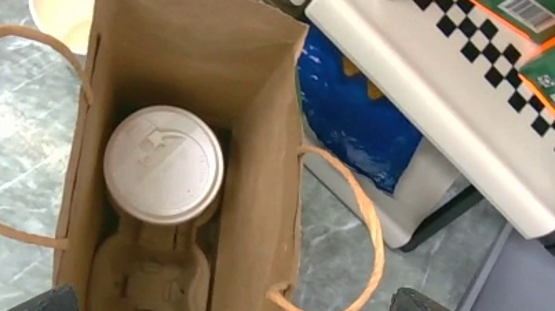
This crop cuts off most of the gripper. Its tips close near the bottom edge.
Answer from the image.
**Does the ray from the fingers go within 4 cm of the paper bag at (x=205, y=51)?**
Nope

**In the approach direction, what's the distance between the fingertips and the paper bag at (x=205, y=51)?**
23.0 cm

